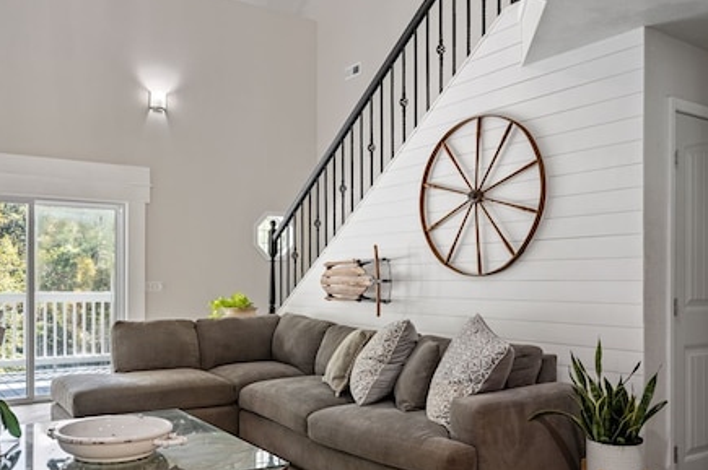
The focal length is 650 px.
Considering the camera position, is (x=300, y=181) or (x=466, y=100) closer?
(x=466, y=100)

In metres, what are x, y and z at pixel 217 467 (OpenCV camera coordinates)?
(-0.55, 0.94, 2.55)

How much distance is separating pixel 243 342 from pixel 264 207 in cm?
253

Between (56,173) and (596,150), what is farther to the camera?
(56,173)

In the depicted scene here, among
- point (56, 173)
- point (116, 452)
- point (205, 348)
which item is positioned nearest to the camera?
point (116, 452)

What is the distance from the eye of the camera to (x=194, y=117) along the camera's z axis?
6895 millimetres

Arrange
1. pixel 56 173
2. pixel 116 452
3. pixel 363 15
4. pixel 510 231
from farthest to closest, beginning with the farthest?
pixel 363 15 > pixel 56 173 > pixel 510 231 > pixel 116 452

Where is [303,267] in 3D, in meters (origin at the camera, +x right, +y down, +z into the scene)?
(-0.56, 0.36, 7.11)

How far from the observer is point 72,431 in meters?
2.76

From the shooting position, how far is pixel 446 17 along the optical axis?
6079 mm

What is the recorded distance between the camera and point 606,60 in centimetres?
343

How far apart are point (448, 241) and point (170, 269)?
3458mm

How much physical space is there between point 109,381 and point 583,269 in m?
2.94

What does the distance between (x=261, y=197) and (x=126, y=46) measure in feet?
6.81

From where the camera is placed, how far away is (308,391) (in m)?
3.89

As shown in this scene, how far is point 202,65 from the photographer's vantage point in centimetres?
699

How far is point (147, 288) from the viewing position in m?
6.43

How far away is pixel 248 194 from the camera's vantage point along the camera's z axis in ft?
23.7

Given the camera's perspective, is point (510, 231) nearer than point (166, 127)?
Yes

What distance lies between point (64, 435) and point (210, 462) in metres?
0.65

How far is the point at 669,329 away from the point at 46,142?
529 centimetres

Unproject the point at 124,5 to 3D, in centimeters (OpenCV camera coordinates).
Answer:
(-228, -227, 649)

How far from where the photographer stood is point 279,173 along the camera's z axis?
7509 millimetres
